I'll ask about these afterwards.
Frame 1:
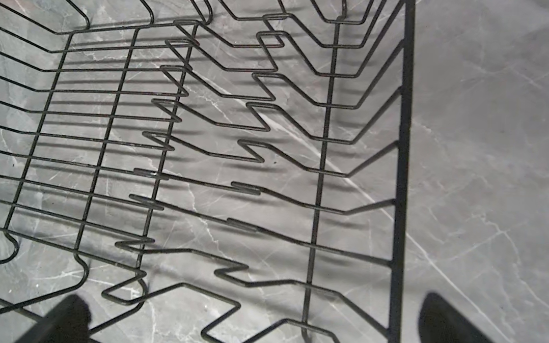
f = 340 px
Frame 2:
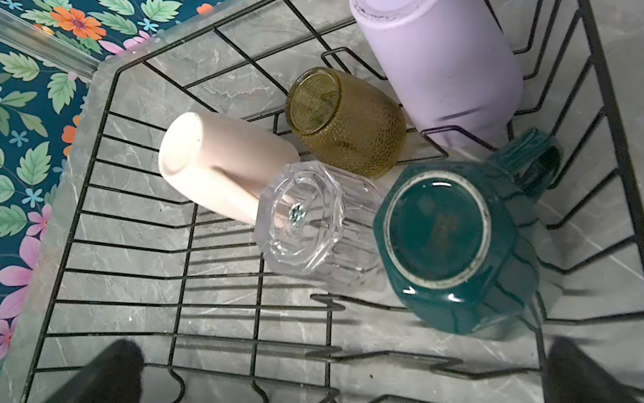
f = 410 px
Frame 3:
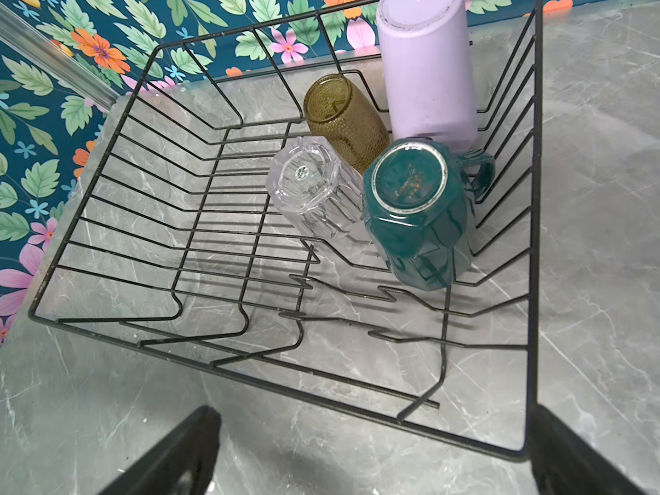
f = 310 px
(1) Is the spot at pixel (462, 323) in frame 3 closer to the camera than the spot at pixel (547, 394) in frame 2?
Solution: No
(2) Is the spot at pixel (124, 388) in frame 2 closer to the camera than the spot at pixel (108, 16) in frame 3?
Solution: Yes
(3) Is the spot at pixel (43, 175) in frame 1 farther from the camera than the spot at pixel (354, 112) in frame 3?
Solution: Yes
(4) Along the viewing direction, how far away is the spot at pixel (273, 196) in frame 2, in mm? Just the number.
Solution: 269
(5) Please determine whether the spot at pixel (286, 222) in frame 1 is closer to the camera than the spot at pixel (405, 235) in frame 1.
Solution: No
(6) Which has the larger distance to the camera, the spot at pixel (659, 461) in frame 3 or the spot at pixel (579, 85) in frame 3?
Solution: spot at pixel (579, 85) in frame 3
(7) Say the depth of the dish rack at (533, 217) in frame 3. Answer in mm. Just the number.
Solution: 168
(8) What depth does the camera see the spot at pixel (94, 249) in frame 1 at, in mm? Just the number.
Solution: 348
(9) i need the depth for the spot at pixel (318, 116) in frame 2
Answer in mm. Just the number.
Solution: 277
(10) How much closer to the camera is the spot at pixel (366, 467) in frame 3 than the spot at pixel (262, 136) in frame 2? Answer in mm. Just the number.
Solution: 82
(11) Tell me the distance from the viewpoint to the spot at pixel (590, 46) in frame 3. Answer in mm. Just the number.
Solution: 294
